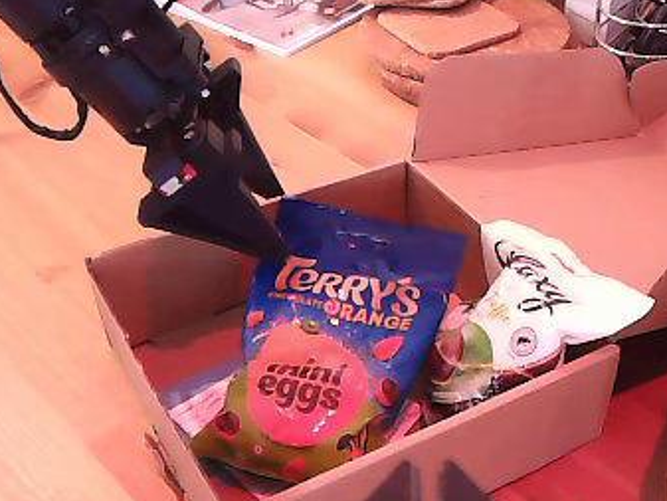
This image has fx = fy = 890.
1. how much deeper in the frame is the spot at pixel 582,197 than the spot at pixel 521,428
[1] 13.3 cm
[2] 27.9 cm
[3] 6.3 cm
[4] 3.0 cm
1
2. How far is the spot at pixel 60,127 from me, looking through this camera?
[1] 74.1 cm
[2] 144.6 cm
1
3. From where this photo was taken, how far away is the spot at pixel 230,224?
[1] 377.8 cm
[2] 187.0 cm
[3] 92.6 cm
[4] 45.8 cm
4
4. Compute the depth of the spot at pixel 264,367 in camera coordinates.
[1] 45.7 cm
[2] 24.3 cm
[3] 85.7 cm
1
